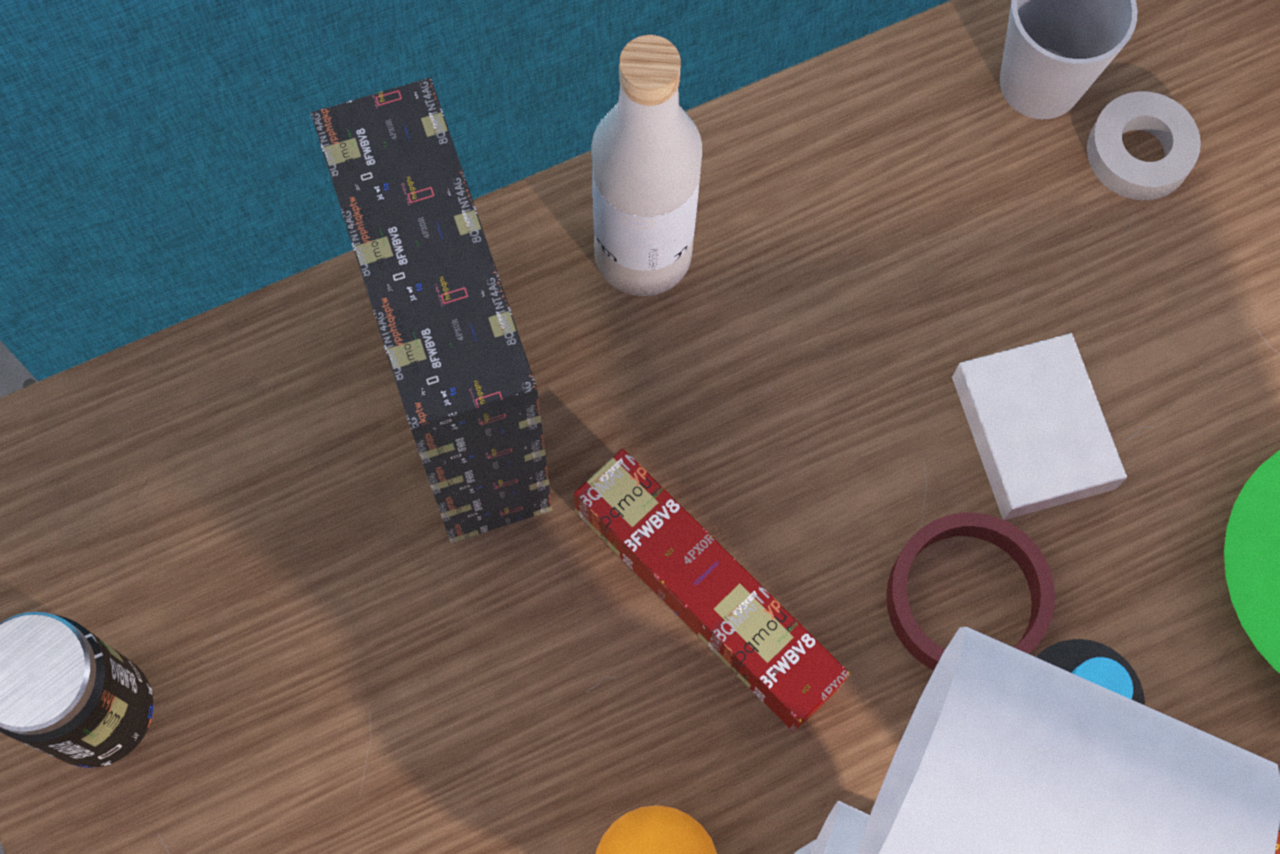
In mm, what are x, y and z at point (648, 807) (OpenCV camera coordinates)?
(5, 204, 960)

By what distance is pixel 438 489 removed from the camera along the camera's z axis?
0.939 m

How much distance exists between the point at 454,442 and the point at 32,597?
314 millimetres

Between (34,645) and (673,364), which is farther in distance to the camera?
(673,364)

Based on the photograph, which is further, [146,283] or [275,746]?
[146,283]

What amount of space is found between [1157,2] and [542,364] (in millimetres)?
467

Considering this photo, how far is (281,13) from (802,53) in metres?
0.695

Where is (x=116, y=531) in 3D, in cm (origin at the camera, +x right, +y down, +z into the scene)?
(-30.4, 6.1, 104.3)

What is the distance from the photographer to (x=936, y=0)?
2.003 metres

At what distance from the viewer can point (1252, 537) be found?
1.038m

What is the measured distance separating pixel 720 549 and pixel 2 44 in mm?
718

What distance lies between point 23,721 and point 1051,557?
22.49 inches

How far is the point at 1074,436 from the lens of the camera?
1041 mm

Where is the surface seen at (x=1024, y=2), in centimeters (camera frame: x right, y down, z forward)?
(23.4, -25.8, 109.0)

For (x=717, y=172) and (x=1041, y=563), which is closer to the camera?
(x=1041, y=563)

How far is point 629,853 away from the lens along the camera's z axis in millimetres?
933

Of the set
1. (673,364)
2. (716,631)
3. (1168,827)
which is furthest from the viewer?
(673,364)

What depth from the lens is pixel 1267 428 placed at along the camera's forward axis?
1072mm

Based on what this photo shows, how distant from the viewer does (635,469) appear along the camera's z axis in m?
1.016

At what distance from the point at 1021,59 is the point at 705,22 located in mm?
774

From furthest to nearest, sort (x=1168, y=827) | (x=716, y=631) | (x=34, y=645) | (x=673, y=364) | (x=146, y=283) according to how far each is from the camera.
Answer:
(x=146, y=283), (x=673, y=364), (x=716, y=631), (x=34, y=645), (x=1168, y=827)

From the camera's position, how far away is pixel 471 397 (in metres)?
0.842

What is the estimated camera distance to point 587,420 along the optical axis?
3.505 feet
